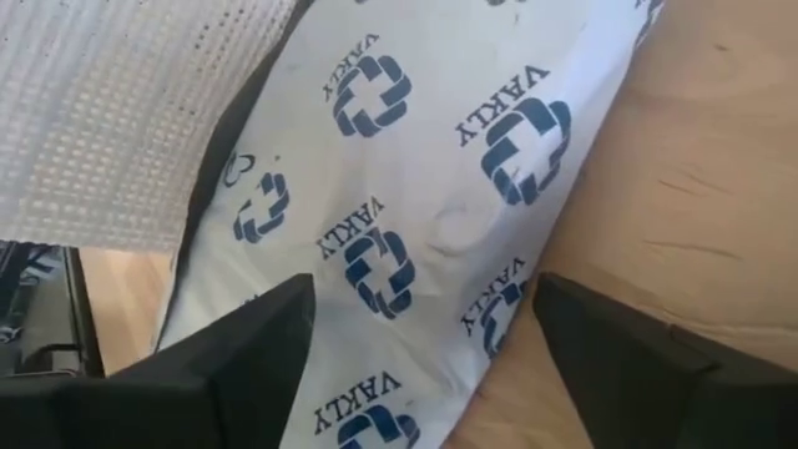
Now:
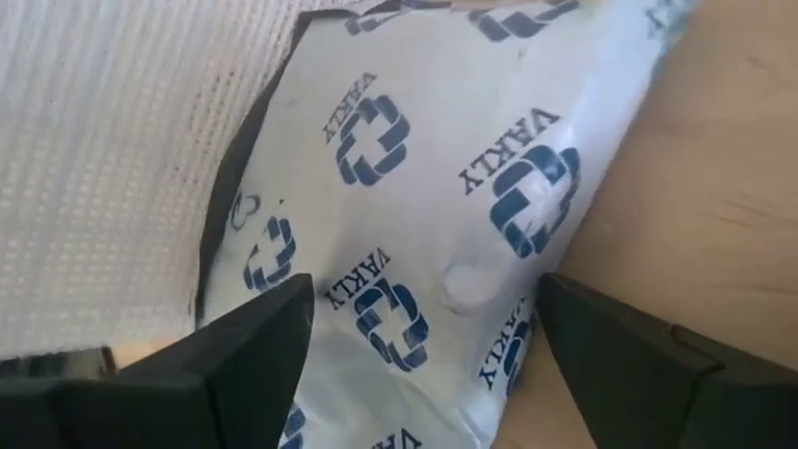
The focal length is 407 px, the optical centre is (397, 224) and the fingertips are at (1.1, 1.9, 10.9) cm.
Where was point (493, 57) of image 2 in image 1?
[490, 20]
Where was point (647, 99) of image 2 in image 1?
[631, 67]
